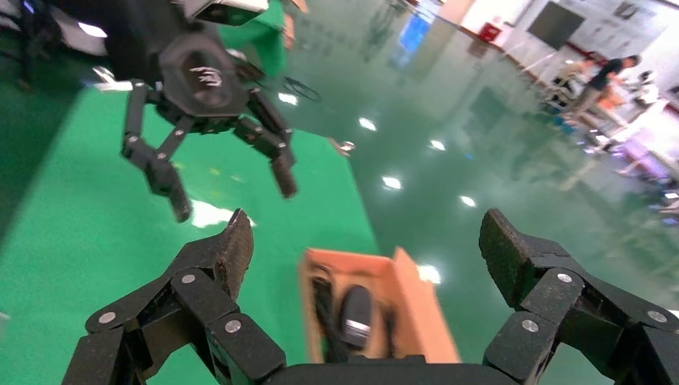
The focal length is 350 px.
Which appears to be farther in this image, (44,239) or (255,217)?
(255,217)

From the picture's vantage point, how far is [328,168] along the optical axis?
0.826 meters

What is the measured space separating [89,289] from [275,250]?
26.2 centimetres

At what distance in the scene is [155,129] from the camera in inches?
25.85

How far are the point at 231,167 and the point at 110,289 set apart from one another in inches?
12.12

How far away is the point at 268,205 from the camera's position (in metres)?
0.660

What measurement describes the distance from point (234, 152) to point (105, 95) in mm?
254

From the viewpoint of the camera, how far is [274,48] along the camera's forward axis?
1589mm

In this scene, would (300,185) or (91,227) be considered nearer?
(91,227)

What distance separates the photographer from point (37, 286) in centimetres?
40.4

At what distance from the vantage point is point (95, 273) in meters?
0.442

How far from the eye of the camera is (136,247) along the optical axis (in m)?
0.488

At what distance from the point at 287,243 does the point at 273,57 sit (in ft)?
4.083

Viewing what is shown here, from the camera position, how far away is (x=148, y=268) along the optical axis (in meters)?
0.476

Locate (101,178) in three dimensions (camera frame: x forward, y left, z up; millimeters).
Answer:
(537, 364, 22)

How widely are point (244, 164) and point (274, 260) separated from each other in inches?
8.64

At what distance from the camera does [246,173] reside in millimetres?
688

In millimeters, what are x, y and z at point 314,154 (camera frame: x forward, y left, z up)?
(837, 59, 89)

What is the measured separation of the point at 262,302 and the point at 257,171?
0.918 ft

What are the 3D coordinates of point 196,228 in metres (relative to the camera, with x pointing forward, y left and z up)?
(0.555, 0.225, -0.057)

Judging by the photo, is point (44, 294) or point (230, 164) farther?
point (230, 164)
